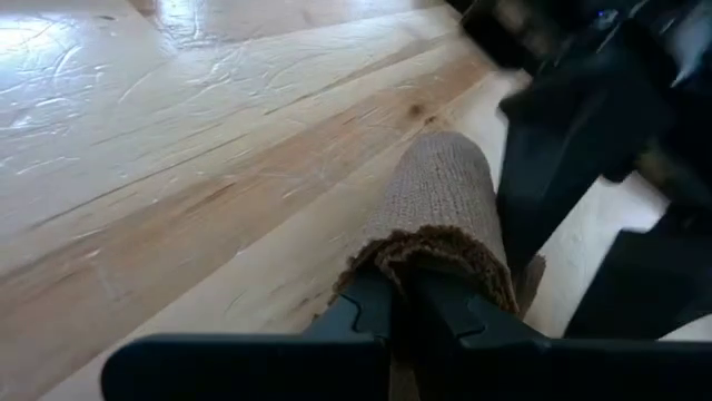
What distance is the bandage at 438,217 from the camera at? Give it in centimetres. Format: JSON
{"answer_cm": 9.3}

Give me the depth of the spot at 470,269. Give it in centimetres. Format: JSON
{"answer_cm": 9.0}

When you look at this picture and think about how far things are from the camera, which would you say is nearer, the spot at 134,100 or the spot at 98,328? Format: JSON
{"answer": "spot at 98,328"}

For the spot at 255,332 and the spot at 372,153, which is farther from the camera? Format: JSON
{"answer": "spot at 372,153"}

What depth would a depth sensor at the camera report for the spot at 656,282? Give it in centimetres. Format: JSON
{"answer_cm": 13.4}

depth from camera for the spot at 328,89
Give it in centimetres. Format: JSON
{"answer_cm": 18.2}

distance the spot at 470,269 and the bandage at 438,217
Give it in centimetres. Format: JSON
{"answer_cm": 1.5}

